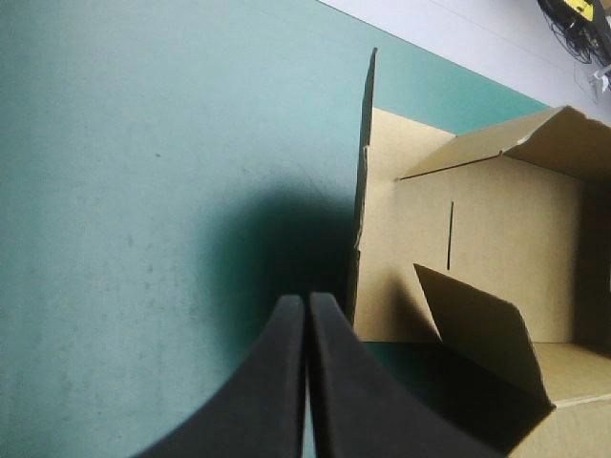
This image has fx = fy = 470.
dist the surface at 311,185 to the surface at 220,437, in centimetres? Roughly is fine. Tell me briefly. The real-world distance between the surface at 311,185 and the surface at 220,437 is approximately 32 centimetres.
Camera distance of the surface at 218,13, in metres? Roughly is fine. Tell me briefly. The distance between the lens and the surface at 218,13 is 0.39 metres.
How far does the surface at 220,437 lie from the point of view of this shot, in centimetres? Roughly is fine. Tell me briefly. The z-distance from the camera to the surface at 220,437 is 6 centimetres.
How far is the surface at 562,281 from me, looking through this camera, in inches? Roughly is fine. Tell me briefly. From the lens, the surface at 562,281 is about 14 inches away.
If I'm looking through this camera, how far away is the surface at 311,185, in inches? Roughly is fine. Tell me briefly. From where the picture was taken, the surface at 311,185 is about 15 inches away.
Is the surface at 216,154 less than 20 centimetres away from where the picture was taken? No.
